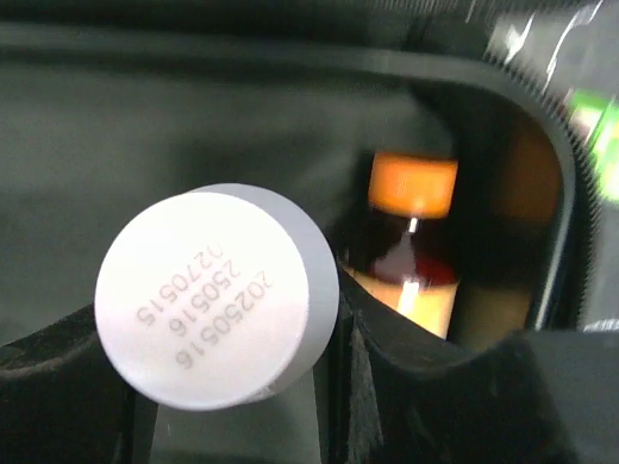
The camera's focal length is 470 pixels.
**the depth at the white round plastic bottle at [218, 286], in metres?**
0.077

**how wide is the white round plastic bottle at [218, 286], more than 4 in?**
no

